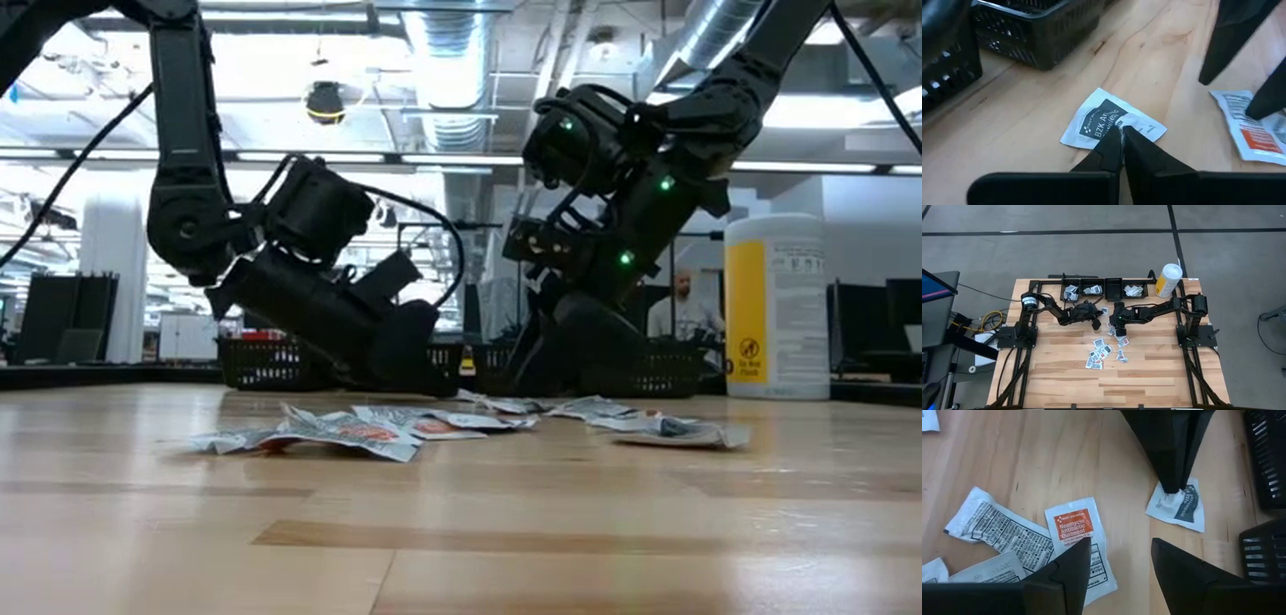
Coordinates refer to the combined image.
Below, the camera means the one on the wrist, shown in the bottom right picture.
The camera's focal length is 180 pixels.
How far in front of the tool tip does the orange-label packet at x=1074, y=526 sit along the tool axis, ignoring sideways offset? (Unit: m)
0.009m.
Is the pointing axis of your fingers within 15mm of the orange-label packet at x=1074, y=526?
Nope.
